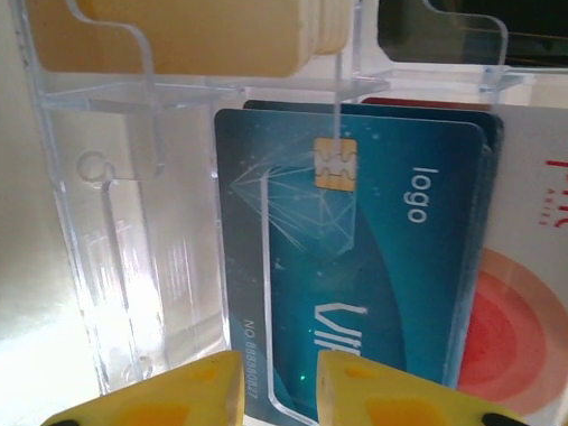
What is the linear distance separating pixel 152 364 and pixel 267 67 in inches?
4.10

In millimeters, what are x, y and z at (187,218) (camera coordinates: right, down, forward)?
(-30, 2, 134)

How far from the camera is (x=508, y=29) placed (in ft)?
0.332

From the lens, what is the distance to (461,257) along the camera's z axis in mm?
100

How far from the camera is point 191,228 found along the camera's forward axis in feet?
0.447

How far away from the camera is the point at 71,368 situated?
113mm

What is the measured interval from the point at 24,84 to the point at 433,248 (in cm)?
9.5

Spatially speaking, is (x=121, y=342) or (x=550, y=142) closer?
(x=550, y=142)

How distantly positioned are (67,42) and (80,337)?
2.89 inches

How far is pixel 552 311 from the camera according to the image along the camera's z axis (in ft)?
0.339

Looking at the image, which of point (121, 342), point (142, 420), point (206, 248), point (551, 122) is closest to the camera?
point (142, 420)

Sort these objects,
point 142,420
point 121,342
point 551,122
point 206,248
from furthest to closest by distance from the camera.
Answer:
point 206,248 → point 121,342 → point 551,122 → point 142,420

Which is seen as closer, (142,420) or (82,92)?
(142,420)

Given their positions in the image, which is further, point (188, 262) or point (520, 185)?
point (188, 262)

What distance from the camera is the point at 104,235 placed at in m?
0.112

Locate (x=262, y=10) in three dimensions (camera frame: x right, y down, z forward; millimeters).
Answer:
(-3, -31, 68)

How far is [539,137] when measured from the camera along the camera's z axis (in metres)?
0.093

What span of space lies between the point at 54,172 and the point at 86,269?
27mm

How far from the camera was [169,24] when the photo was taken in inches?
2.87

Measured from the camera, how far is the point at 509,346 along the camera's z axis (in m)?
0.110

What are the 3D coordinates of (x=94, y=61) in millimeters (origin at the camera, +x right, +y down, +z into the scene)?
(-35, -28, 80)

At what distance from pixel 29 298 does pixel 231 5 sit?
0.079 metres

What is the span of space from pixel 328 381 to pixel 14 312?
7.2 centimetres
